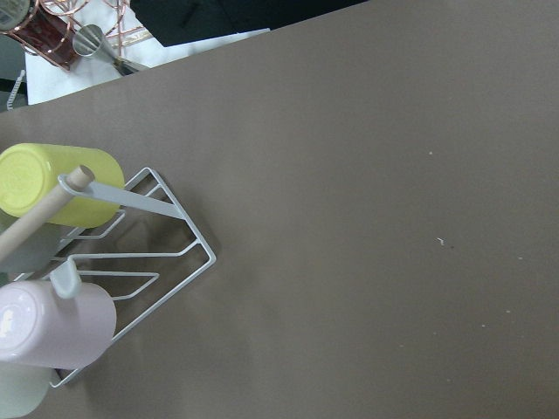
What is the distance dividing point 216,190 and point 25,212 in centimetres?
18.5

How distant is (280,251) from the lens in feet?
1.361

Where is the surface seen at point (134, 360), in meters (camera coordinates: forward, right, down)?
(0.434, -0.155, 0.159)

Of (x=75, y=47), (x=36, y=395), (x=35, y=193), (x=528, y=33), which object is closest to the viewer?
(x=35, y=193)

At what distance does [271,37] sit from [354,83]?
108 mm

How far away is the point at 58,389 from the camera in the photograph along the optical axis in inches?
17.71

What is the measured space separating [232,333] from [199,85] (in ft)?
0.900

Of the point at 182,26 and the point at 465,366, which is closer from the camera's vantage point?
the point at 465,366

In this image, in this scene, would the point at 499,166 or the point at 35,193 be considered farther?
the point at 499,166

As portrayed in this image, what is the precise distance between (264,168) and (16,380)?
0.948ft

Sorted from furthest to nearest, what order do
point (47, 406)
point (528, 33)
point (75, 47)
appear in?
1. point (75, 47)
2. point (47, 406)
3. point (528, 33)

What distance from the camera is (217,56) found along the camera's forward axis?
1.502ft

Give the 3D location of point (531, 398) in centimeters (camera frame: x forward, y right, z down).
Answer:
(35.1, 21.9, 16.3)

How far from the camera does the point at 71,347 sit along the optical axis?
0.316 metres

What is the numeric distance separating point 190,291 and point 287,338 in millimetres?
114

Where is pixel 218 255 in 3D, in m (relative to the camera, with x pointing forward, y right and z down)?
(0.429, -0.064, 0.046)

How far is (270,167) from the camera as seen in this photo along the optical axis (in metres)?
0.428

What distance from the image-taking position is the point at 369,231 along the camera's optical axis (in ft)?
1.307

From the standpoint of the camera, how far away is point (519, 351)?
14.10 inches

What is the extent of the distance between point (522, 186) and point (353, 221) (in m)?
0.157

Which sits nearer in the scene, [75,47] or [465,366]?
[465,366]

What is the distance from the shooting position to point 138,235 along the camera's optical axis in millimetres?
452

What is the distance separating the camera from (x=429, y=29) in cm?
41.0
